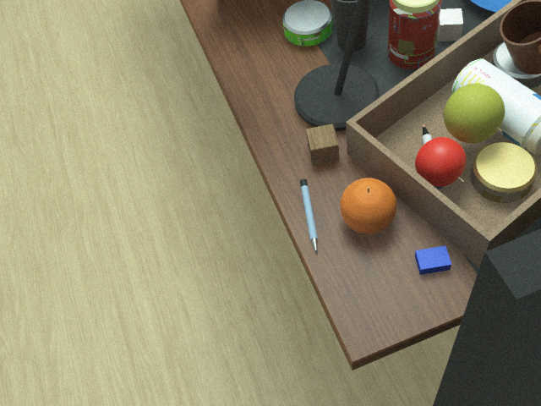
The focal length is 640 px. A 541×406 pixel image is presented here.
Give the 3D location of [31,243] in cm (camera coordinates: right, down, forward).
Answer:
(-72.8, 12.2, 194.5)

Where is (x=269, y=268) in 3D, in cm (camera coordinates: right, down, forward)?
(-0.4, 18.5, 179.9)

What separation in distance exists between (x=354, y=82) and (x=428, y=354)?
87.1 centimetres

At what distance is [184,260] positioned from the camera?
6.056ft

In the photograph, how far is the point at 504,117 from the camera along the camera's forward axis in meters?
0.888

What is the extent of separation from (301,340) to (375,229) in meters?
0.886

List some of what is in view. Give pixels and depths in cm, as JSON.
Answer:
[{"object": "cube", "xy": [450, 24], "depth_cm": 103.4}, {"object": "can", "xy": [503, 172], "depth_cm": 87.1}]

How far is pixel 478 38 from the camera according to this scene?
0.980m

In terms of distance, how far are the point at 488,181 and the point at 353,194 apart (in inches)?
7.34

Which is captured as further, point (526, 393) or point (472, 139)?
point (472, 139)

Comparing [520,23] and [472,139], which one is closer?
[472,139]

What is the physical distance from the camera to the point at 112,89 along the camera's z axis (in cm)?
225.2

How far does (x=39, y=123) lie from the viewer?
2207 millimetres

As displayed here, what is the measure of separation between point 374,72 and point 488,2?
0.244 metres

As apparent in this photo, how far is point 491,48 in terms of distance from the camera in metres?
1.032

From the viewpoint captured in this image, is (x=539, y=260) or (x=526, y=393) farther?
(x=526, y=393)

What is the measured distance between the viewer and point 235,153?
2032 millimetres

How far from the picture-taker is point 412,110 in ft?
3.254
